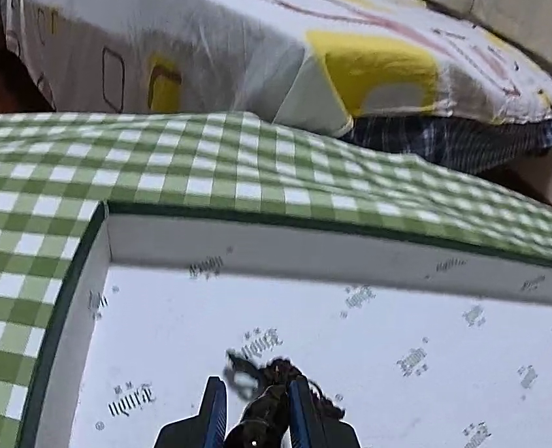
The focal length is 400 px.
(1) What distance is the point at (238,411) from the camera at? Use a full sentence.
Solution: Seen from the camera, the point at (238,411) lies at a depth of 14.0 cm.
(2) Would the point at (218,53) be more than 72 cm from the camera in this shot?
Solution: no
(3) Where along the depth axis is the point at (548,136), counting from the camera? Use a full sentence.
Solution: Measured from the camera, the point at (548,136) is 111.6 cm away.
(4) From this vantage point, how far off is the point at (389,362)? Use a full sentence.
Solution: The depth at the point at (389,362) is 17.1 cm.
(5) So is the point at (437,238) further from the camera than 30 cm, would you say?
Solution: no
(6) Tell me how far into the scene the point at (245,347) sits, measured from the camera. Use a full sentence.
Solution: From the lens, the point at (245,347) is about 16.4 cm away.
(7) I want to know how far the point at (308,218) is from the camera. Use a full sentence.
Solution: The depth at the point at (308,218) is 18.6 cm.
